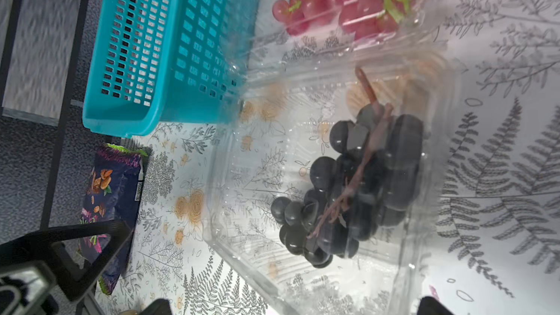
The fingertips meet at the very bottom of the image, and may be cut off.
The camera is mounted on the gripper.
Distance and direction, both horizontal and vertical, from the gripper's aim to the basket located at 161,76 in meters?

Left by 0.106 meters, up by 0.060 meters

Current distance from fingertips to the container located at 345,300 in meters?

~0.116 meters

What's the approach-axis offset to the basket located at 161,76 from the fingertips in meters?

~0.149 meters

